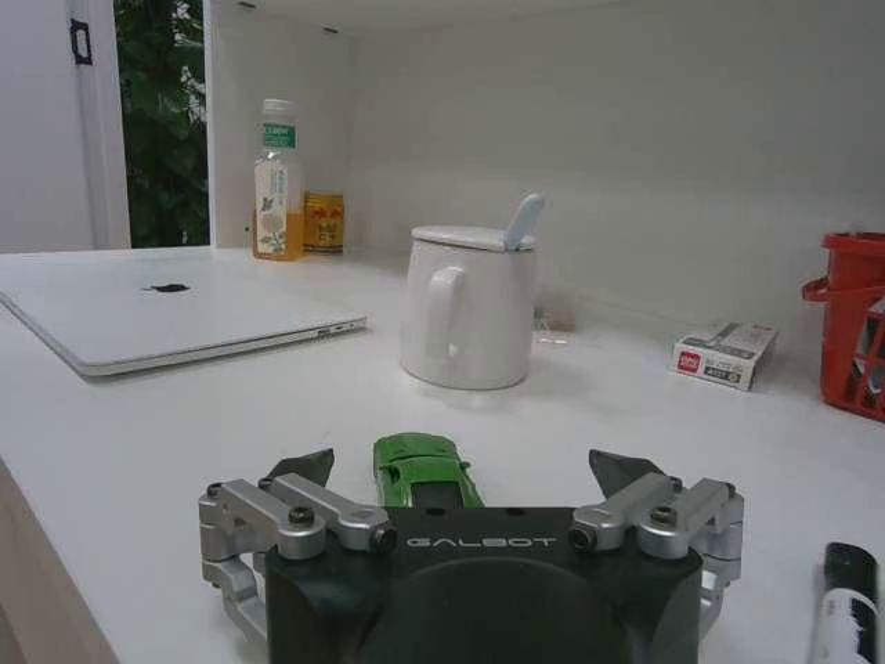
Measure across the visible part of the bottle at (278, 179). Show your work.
True size ≈ 5.8 cm
Edges: (255, 179), (302, 179)
Size in the image = 302 - 255 = 47 px
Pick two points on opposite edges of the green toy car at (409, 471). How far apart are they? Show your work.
True size ≈ 3.5 cm
Edges: (375, 471), (465, 471)
Size in the image = 465 - 375 = 90 px
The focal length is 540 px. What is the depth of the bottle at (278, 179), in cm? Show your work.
Distance = focal length * true size / size in the image = 540 * 5.8 / 47 = 66.6 cm
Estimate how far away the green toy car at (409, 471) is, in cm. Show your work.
Distance = focal length * true size / size in the image = 540 * 3.5 / 90 = 21.0 cm
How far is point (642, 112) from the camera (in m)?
0.568
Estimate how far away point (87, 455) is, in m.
0.232
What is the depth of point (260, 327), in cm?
39.1
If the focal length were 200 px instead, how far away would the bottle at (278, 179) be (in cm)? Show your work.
Distance = focal length * true size / size in the image = 200 * 5.8 / 47 = 24.7 cm
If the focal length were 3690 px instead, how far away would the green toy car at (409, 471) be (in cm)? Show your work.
Distance = focal length * true size / size in the image = 3690 * 3.5 / 90 = 143.5 cm
